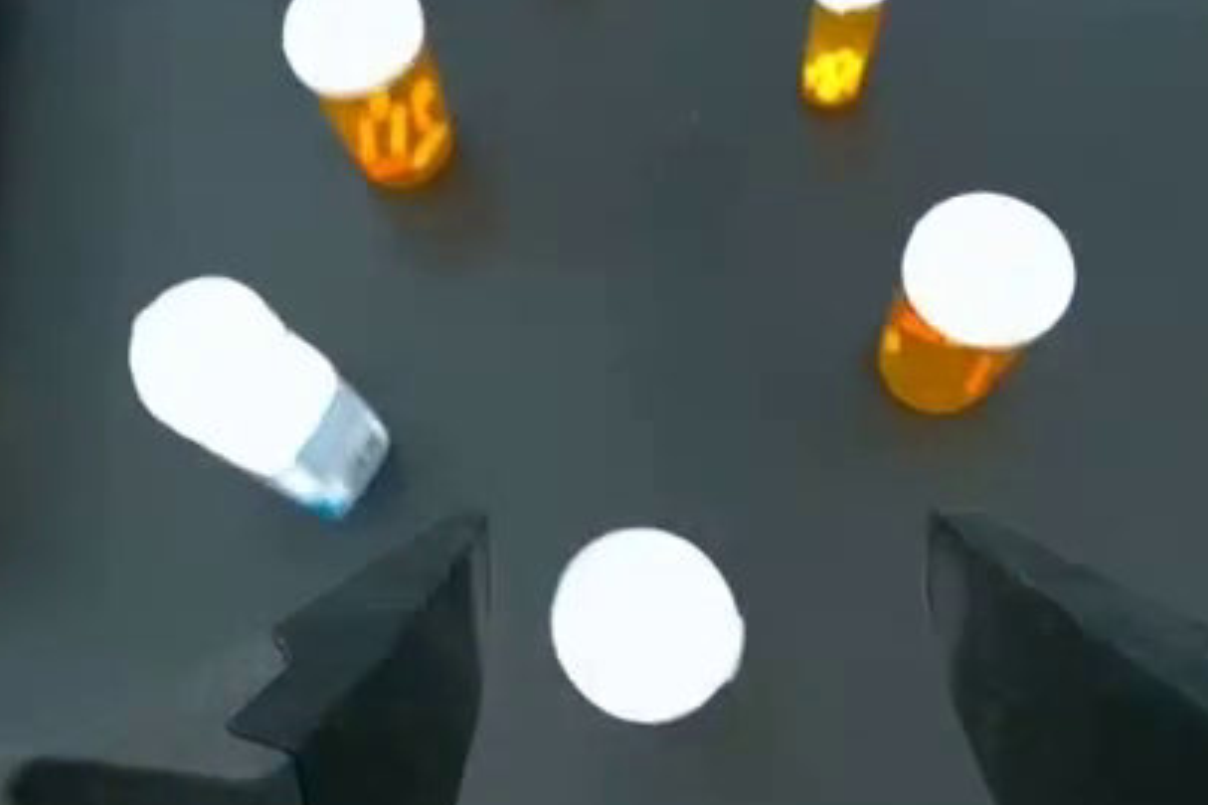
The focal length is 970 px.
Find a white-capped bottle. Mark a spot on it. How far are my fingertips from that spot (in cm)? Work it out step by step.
Where the fingertips would meet: at (703, 564), depth ≈ 11.0 cm
White-capped bottle: at (651, 627), depth ≈ 23.8 cm
Ahead = object depth - fingertip depth = 23.8 - 11.0 = 12.8 cm
Right of the fingertips ≈ -0.1 cm
Down from the fingertips ≈ 3.8 cm
Distance = √(ahead² + right² + down²) = √(12.8² + (-0.1)² + 3.8²) = 13.4 cm
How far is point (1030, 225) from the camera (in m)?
0.269
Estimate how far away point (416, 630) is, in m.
0.078
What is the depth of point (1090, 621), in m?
0.076
